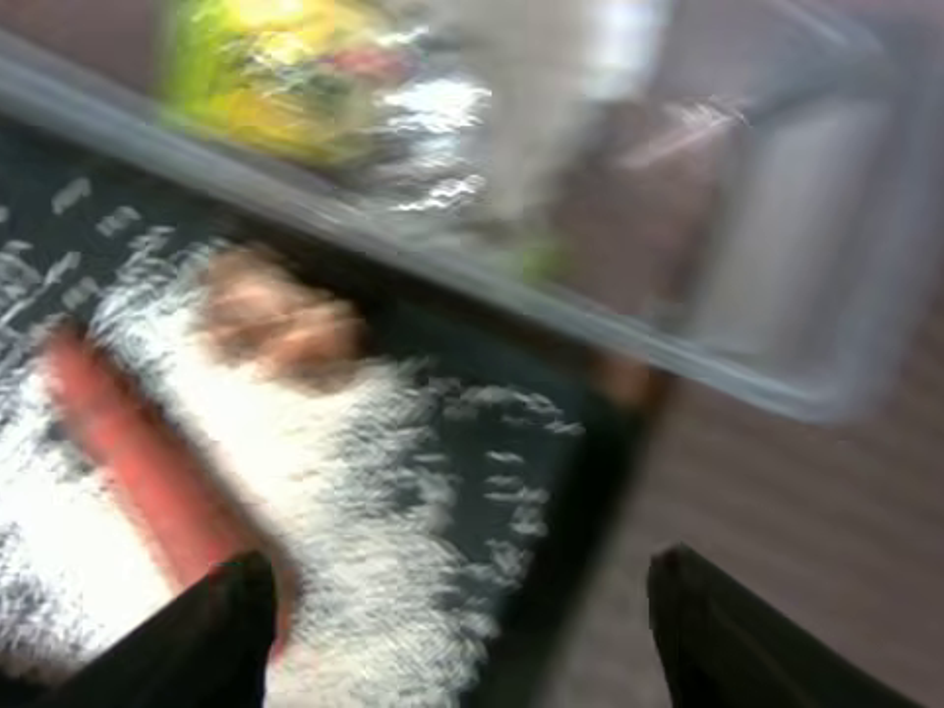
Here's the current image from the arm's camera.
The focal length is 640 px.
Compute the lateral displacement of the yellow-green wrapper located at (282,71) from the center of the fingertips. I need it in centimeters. From here, 6.1 cm to the left.
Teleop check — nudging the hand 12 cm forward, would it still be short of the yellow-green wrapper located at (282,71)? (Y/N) Y.
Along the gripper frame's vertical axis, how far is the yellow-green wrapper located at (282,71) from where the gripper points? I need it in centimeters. You'd move 6.4 cm up.
